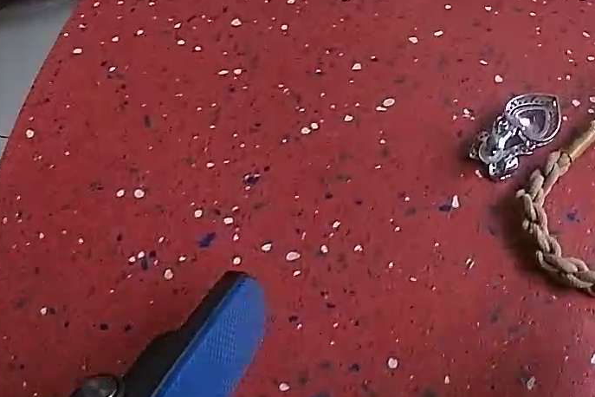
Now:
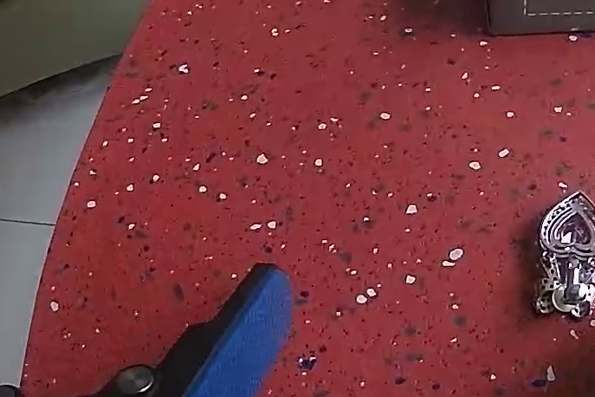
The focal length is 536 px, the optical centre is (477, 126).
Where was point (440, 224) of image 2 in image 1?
[379, 78]
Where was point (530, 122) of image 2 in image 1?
[463, 14]
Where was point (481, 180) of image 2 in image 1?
[417, 51]
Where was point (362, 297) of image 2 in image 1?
[306, 129]
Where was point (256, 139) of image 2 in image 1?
[233, 8]
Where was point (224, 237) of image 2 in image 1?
[195, 79]
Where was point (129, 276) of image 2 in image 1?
[104, 108]
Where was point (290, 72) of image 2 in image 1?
out of view
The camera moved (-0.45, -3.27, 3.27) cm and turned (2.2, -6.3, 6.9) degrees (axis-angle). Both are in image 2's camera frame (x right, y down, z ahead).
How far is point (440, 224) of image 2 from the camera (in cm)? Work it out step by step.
Same point in image 1: (379, 78)
Lens distortion: small
Without the rotation = (379, 78) rotated by (-2.2, 6.3, -6.9) degrees = (435, 108)
Shift in y = 108 - 224 = -116 px
Pixels from centre = 108 - 126 = -18 px
Depth = (focal length · move down - pixels from centre · move ahead) / shift = (536 · (-3.27) - (-18) · 3.27) / (-116) = (-1752.72 - (-58.86)) / (-116) = -1693.86 / (-116) = 14.6 cm
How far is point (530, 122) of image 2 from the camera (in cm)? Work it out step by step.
Same point in image 1: (463, 14)
Lens distortion: small
Without the rotation = (463, 14) rotated by (-2.2, 6.3, -6.9) degrees = (510, 34)
Shift in y = 34 - 122 = -88 px
Pixels from centre = 34 - 126 = -92 px
Depth = (focal length · move down - pixels from centre · move ahead) / shift = (536 · (-3.27) - (-92) · 3.27) / (-88) = (-1752.72 - (-300.84)) / (-88) = -1451.88 / (-88) = 16.5 cm
